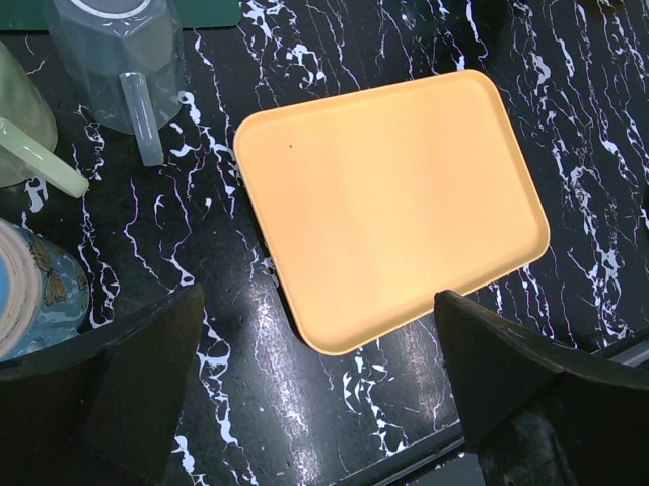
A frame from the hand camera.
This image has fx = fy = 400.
Question: With 12 o'clock as straight ahead, which is closer to the direction of the pale green mug for a viewer at the camera looking where it looks: 3 o'clock or 9 o'clock?
Answer: 9 o'clock

Question: To slide the pale green mug toward the centre of the photo, which side of it should I push, left or right?
Answer: left

